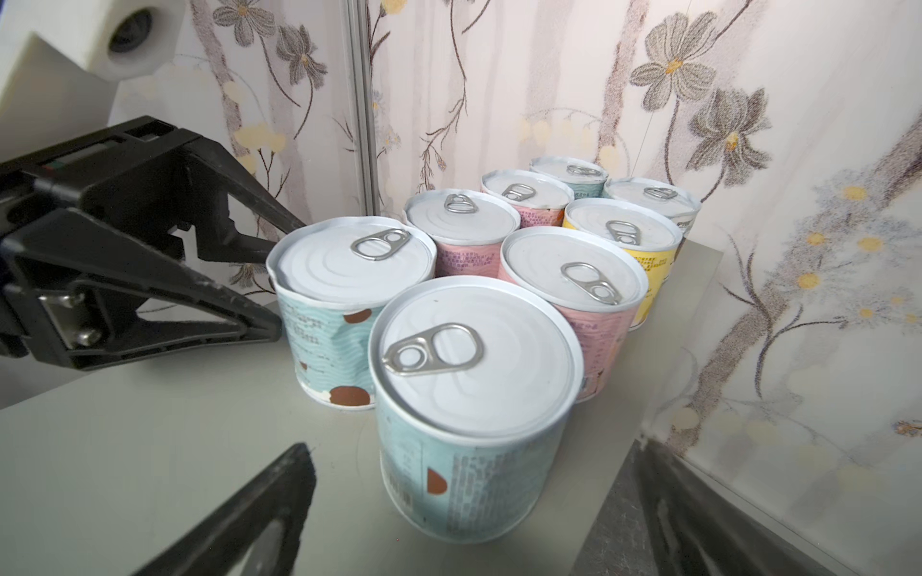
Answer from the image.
**How far away is the blue-labelled can seen at 344,262 from the hand's fingertips? A rough figure will do.**
10 cm

**What planar nudge makes the fingers point straight at the tomato can seen at 568,265? A rough figure will do.**
5 cm right, then 2 cm up

**how much further does the gripper need to advance to be level with the tomato can seen at 568,265
A rough figure will do.**
9 cm

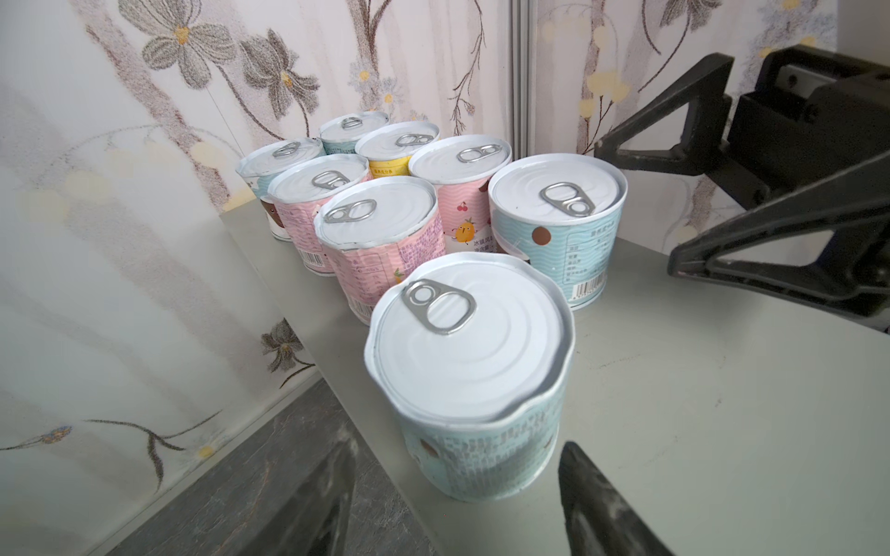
**How far away is the blue can seen at 557,195 from the hand's fingertips? A rough figure will do.**
13 cm

**What planar nudge makes the fingers point straight at the pink can seen at 378,223? A rough figure will do.**
4 cm left, then 3 cm up

**how much further does the gripper need to advance to be level with the pink can seen at 378,223
A rough figure will do.**
11 cm

